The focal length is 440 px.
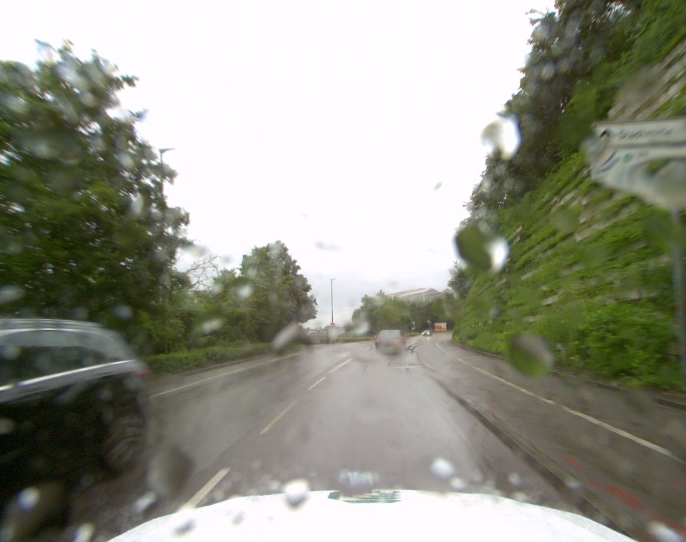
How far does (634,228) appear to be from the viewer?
9.98 metres

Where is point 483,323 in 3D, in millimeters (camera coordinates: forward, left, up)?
(25346, -8240, -3135)

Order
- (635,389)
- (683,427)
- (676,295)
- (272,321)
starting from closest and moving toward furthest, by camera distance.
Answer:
1. (683,427)
2. (635,389)
3. (676,295)
4. (272,321)

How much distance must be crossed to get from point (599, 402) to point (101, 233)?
36.9ft

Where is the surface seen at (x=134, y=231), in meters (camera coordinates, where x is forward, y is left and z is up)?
(10.29, 4.70, 0.82)

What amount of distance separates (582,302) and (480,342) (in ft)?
31.0

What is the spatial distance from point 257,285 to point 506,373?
1917 centimetres

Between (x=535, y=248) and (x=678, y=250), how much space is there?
1395 cm

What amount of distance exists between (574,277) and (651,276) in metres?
3.66

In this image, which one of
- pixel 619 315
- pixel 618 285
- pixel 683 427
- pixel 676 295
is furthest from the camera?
pixel 618 285

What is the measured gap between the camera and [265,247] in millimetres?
38191

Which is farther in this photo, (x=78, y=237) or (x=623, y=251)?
(x=623, y=251)

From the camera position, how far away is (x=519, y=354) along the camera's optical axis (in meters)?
14.1

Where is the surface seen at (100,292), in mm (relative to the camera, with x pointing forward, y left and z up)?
(11251, 6066, -584)

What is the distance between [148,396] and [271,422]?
2.18 metres

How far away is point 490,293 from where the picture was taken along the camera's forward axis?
26424mm

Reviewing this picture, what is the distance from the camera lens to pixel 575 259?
1301 centimetres

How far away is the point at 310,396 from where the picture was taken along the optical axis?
9.37 metres

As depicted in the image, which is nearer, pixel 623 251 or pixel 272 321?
pixel 623 251

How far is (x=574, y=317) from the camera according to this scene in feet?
33.8

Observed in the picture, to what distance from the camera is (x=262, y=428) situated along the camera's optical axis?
21.0 ft

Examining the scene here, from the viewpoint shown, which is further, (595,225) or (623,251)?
(595,225)

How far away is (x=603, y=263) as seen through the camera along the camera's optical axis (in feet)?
36.6
